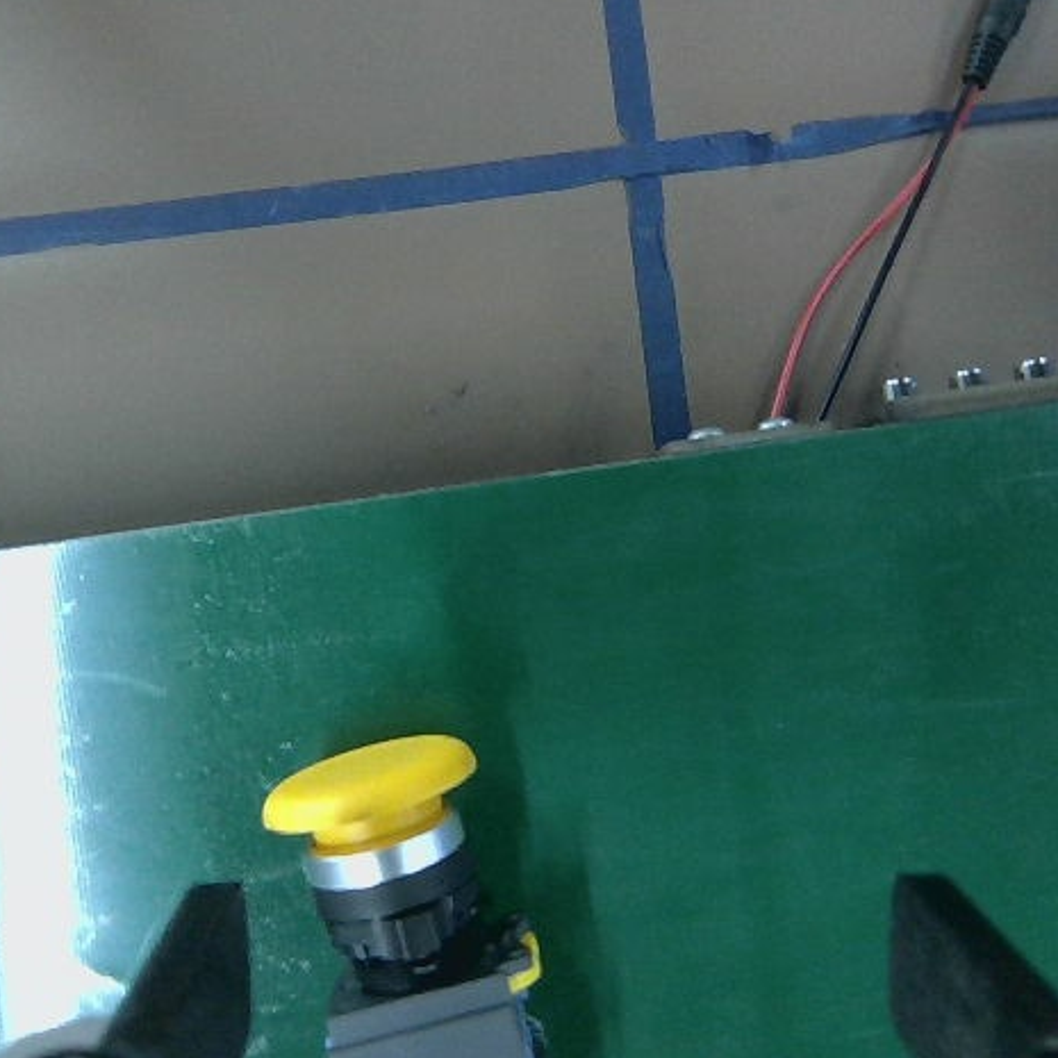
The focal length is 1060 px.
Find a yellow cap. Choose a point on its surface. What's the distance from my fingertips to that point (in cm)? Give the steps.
Where the fingertips would meet: pixel (562, 902), depth ≈ 16.0 cm
Yellow cap: pixel (360, 799), depth ≈ 19.1 cm
Forward = object depth − fingertip depth = 19.1 − 16.0 = 3.1 cm
Right of the fingertips ≈ -3.4 cm
Down from the fingertips ≈ -0.7 cm
Total distance = √(forward² + right² + down²) = √(3.1² + (-3.4)² + (-0.7)²) = 4.7 cm
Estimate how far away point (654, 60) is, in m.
0.289
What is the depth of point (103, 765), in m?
0.212
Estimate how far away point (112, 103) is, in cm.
29.1
